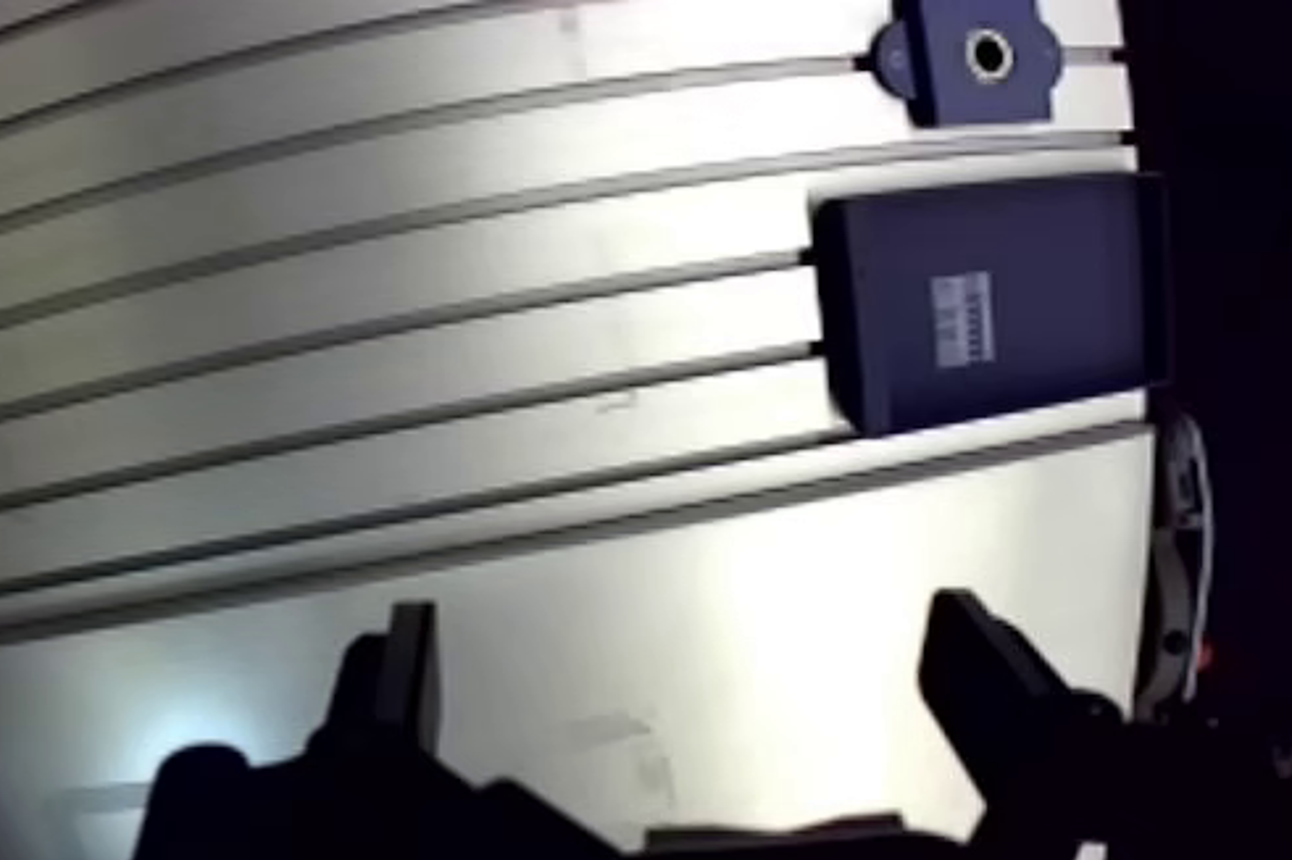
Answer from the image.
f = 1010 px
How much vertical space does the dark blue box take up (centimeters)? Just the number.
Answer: 3.1
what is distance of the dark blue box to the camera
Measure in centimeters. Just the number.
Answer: 50.4
